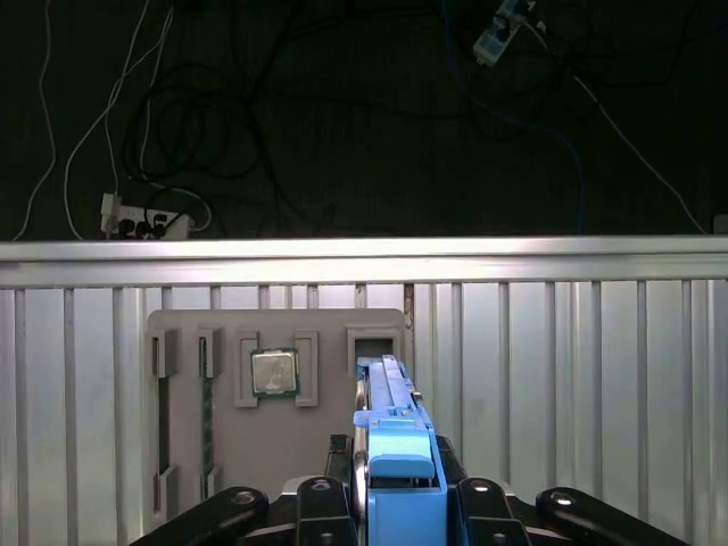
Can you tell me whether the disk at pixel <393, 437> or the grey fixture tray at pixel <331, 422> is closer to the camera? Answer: the disk
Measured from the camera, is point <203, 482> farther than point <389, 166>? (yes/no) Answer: no
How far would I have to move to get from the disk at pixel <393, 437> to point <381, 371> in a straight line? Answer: about 3.4 inches
